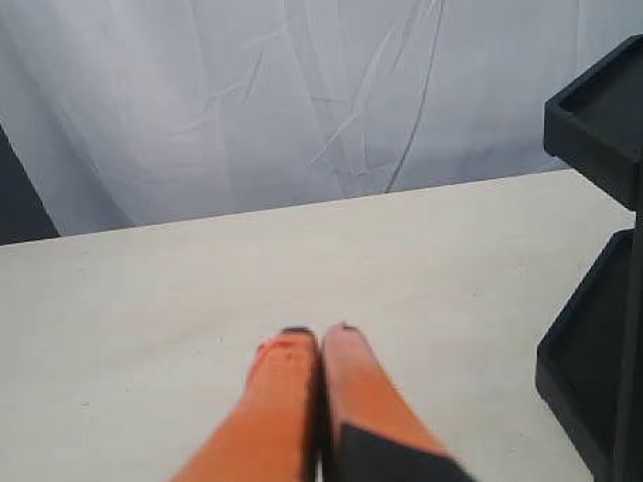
Quick one: depth of the spot at (288, 301)?
A: 37 cm
B: 55 cm
B: 55 cm

Between the spot at (134, 130) and the spot at (194, 363), which is nearer the lens?
A: the spot at (194, 363)
B: the spot at (134, 130)
A: the spot at (194, 363)

How far away does the spot at (130, 183) sit from the point where this was shot?
A: 75 cm
B: 125 cm
A: 75 cm

Could you check if the spot at (36, 440) is closer to the camera than 30 cm?
A: No
B: Yes
A: No

